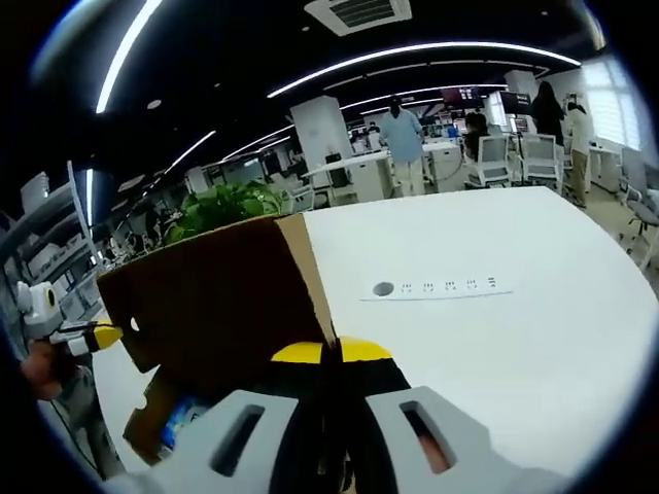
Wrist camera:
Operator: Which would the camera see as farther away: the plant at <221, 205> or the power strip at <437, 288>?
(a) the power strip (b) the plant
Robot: b
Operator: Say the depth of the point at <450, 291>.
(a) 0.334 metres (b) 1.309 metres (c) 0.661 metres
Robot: a
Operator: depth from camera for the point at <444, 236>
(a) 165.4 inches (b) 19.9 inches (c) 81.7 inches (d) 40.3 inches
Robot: b
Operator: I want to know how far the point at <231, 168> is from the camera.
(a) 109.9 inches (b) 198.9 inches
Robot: b
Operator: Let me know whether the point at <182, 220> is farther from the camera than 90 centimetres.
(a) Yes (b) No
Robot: b
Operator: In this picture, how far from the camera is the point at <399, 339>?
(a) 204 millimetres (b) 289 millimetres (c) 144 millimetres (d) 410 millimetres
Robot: b
